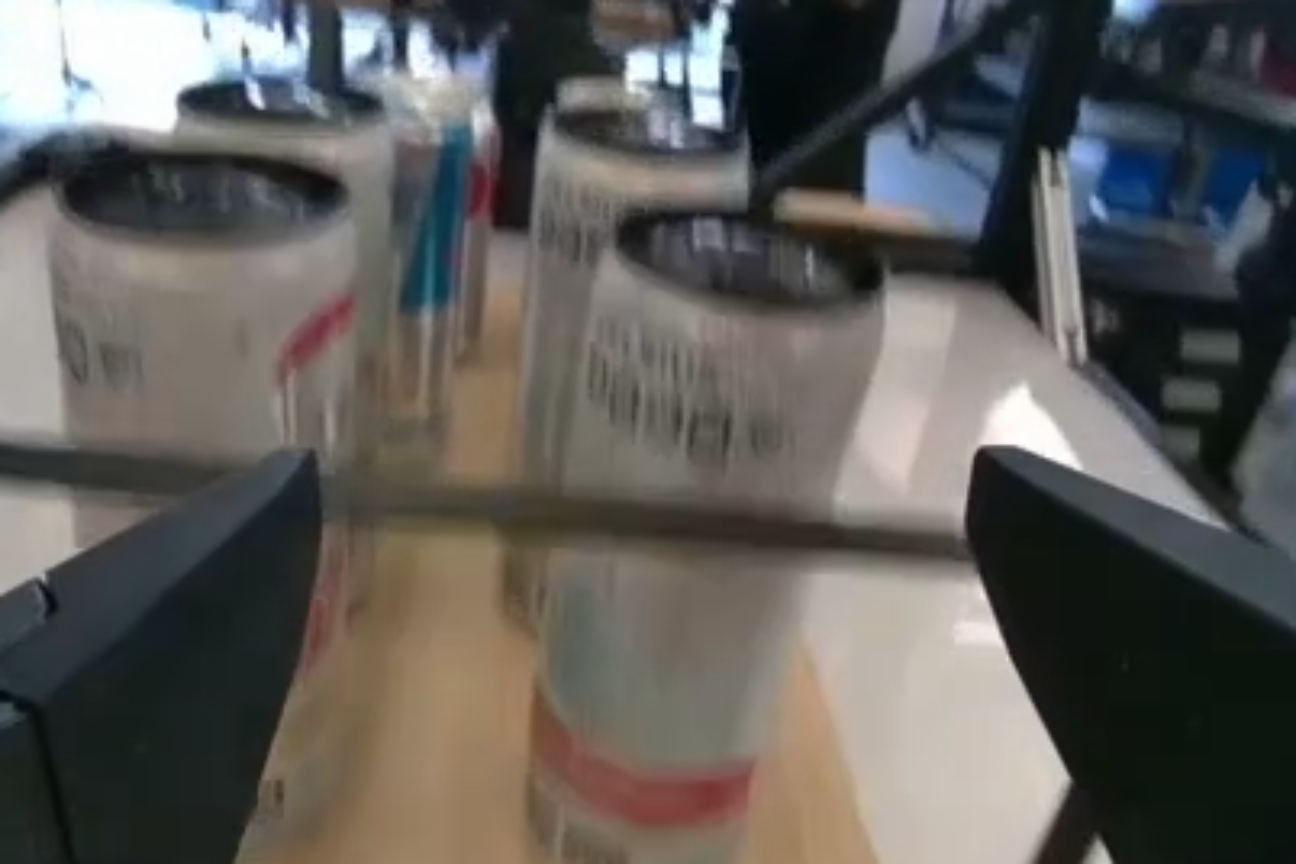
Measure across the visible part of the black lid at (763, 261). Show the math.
Physical span ≈ 5.2 cm
Endpoints: (617, 236), (881, 281)
Span in pixels = √((881 - 617)² + (281 - 236)²) = 268 px
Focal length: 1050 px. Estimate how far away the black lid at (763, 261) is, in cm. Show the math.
Depth = focal length · physical span / span in pixels = 1050 · 5.2 / 268 = 20.4 cm
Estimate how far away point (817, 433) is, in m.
0.195
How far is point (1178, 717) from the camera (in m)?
0.077
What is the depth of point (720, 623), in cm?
21.9
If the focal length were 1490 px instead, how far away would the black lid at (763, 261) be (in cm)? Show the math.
Depth = focal length · physical span / span in pixels = 1490 · 5.2 / 268 = 28.9 cm
